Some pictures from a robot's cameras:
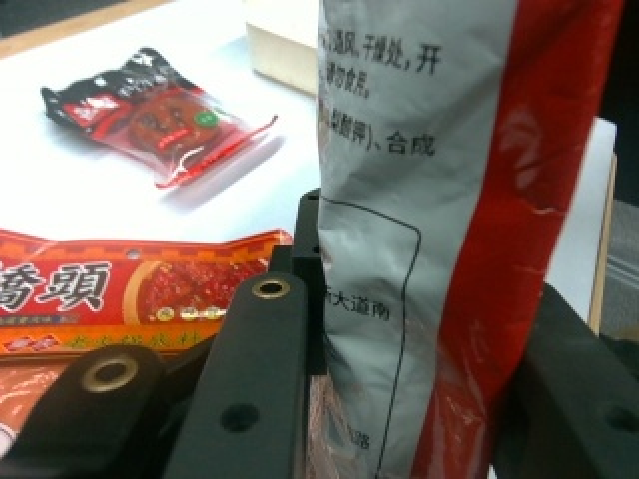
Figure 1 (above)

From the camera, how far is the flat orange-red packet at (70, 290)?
23.1 centimeters.
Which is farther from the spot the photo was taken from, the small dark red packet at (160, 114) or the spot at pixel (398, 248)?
The small dark red packet at (160, 114).
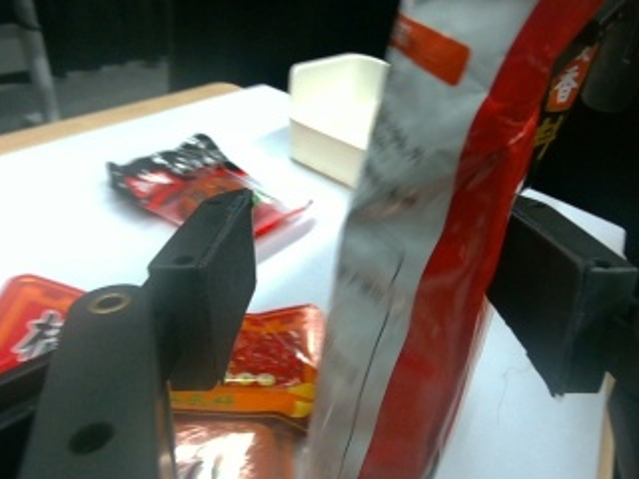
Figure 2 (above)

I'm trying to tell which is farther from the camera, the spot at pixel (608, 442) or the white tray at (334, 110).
The white tray at (334, 110).
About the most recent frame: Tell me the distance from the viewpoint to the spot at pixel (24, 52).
154.5 centimeters.
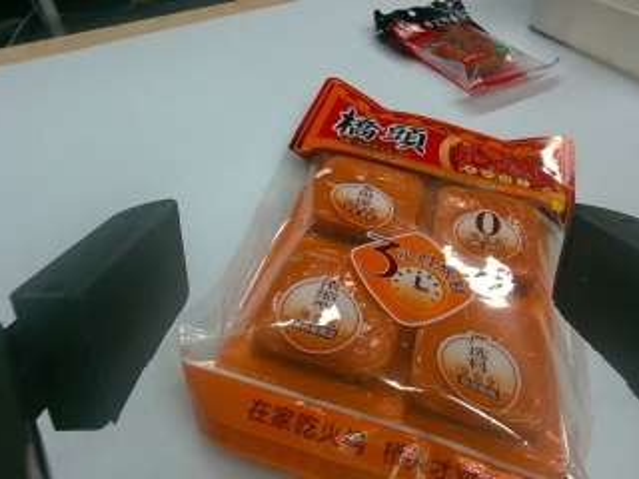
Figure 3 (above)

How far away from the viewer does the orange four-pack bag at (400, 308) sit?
18.8 centimeters.
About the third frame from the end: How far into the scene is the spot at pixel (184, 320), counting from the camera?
22.4 centimeters.
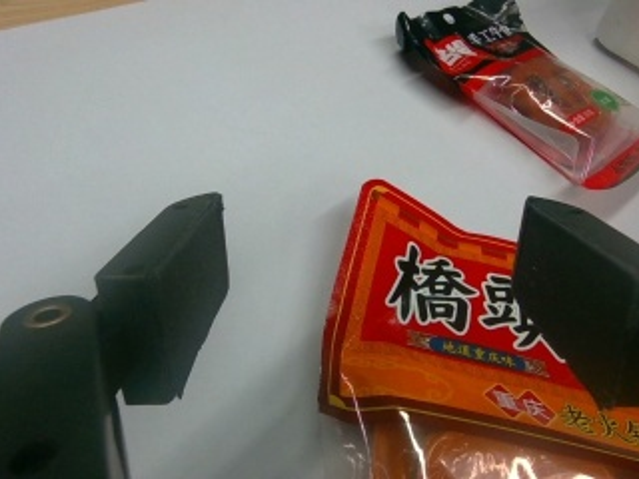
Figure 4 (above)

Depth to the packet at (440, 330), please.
14.3 centimeters.
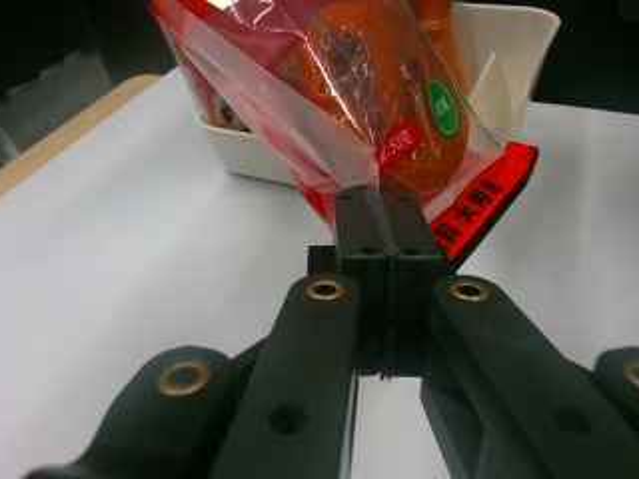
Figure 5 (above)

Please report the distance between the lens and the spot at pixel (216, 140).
32.1 centimeters.
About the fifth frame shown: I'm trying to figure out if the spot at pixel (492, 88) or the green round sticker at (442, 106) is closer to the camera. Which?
The green round sticker at (442, 106).
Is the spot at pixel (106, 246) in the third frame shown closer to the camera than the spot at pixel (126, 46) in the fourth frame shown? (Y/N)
Y.
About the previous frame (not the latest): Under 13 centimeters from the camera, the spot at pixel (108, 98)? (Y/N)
N.
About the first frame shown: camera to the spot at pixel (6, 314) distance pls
21.7 centimeters.
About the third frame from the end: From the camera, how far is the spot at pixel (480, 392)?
16.4 centimeters.
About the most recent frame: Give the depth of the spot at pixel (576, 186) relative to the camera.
29.9 centimeters.
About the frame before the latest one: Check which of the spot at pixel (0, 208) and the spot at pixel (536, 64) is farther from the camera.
The spot at pixel (536, 64).
